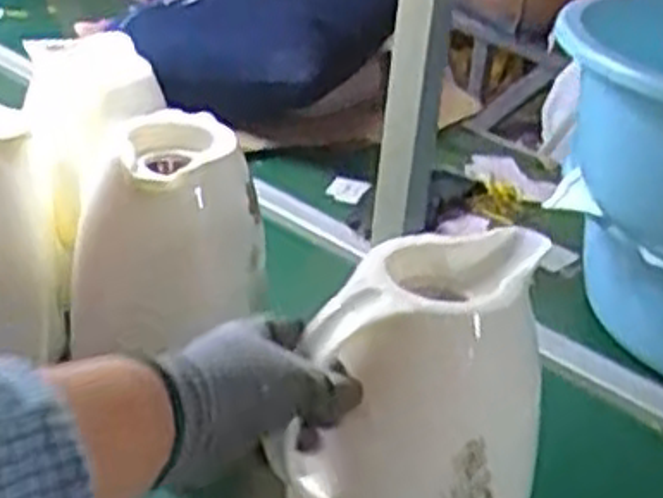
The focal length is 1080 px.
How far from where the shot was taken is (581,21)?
838mm

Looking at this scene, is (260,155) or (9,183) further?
(260,155)

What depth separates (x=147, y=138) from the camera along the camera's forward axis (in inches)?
28.34

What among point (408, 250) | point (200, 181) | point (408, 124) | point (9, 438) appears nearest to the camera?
point (9, 438)

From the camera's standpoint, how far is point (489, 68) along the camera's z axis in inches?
109.67

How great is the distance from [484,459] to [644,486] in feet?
0.812

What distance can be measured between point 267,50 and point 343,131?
121 millimetres

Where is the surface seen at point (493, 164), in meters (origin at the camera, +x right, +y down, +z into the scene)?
(0.175, -0.091, 1.189)

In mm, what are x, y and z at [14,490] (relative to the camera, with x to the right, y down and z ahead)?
(-103, 78, 343)

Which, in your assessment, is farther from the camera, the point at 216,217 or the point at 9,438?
the point at 216,217

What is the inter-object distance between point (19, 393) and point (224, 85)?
2.371 ft

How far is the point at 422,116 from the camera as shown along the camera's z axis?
3.279 feet

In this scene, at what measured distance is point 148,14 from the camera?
1163 millimetres

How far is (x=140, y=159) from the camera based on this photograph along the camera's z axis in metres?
0.711

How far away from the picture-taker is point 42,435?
0.355 meters

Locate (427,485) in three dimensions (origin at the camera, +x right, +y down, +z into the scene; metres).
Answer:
(0.053, 0.129, 0.591)

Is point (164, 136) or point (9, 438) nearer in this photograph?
point (9, 438)

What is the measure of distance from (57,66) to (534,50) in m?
1.879

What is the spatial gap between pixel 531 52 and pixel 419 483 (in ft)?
6.882

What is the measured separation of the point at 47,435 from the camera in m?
0.356

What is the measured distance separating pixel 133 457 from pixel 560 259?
0.625 metres

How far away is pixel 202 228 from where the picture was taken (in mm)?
770

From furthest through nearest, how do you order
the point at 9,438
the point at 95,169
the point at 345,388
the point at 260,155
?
the point at 260,155, the point at 95,169, the point at 345,388, the point at 9,438
